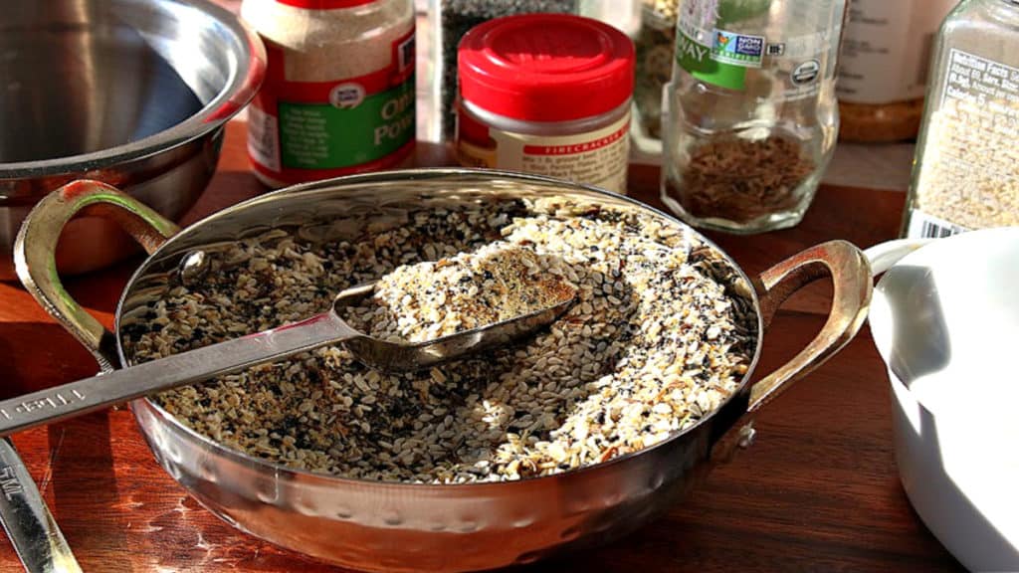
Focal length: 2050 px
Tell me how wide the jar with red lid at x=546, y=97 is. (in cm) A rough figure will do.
Roughly 6 cm
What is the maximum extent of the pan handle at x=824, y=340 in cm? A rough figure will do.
Roughly 7 cm
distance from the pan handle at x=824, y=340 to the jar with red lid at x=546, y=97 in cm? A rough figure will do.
Roughly 16 cm
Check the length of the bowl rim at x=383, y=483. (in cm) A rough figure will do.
Roughly 17 cm
